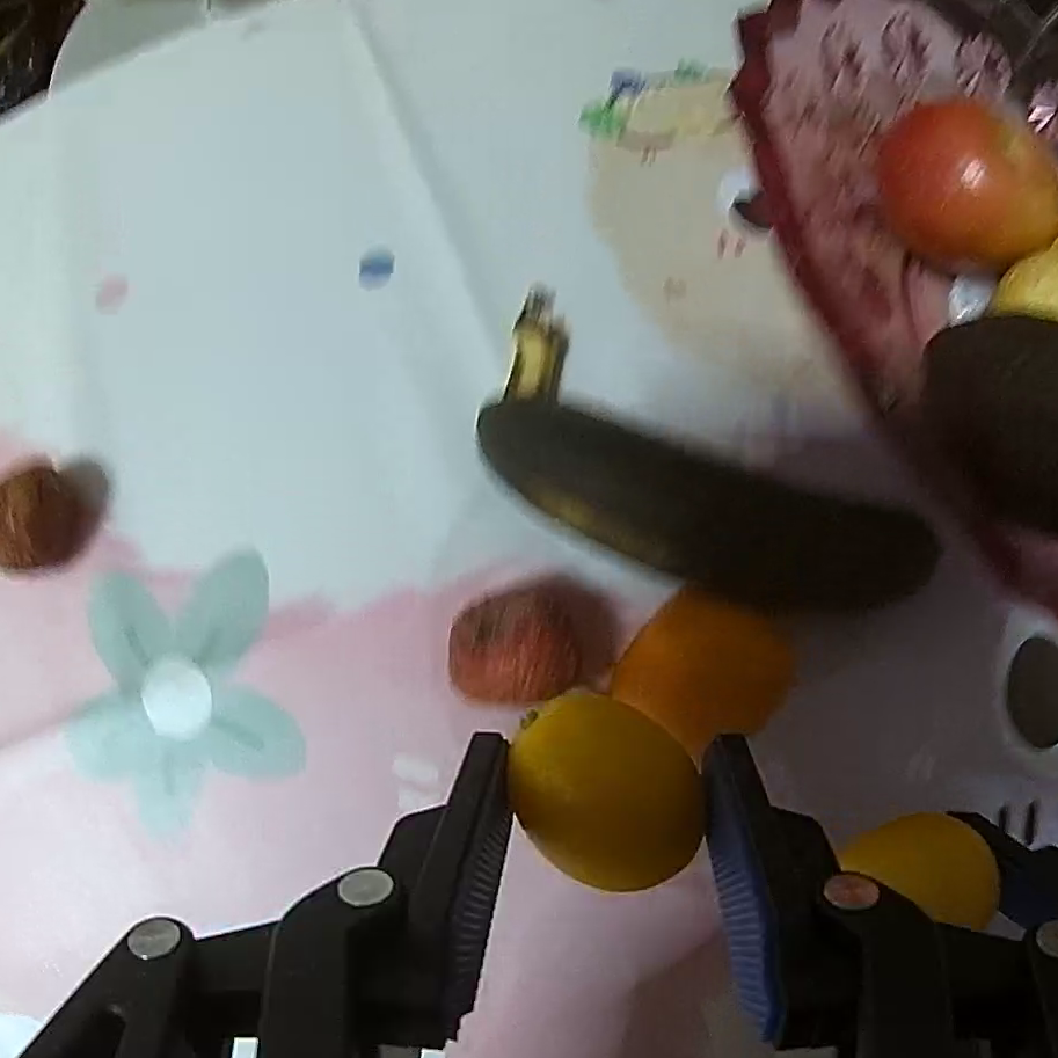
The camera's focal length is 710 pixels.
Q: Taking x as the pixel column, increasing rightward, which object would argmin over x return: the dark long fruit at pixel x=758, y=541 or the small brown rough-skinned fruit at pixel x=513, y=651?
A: the small brown rough-skinned fruit
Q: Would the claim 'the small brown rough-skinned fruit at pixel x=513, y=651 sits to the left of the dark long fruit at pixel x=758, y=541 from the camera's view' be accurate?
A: yes
